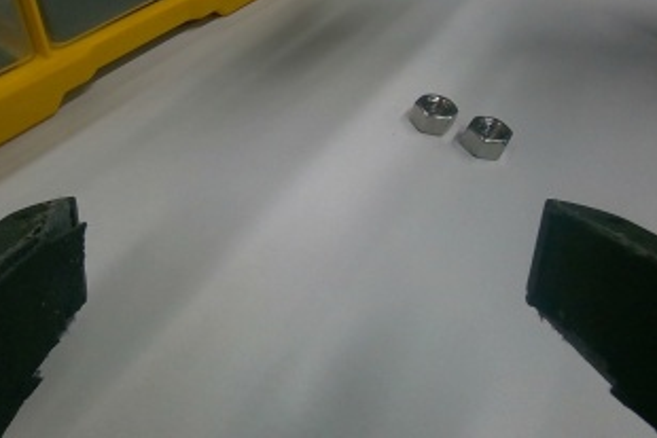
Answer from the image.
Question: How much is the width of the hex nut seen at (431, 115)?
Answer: approx. 2.4 centimeters

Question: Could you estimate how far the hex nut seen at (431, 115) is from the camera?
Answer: approx. 24.7 centimeters

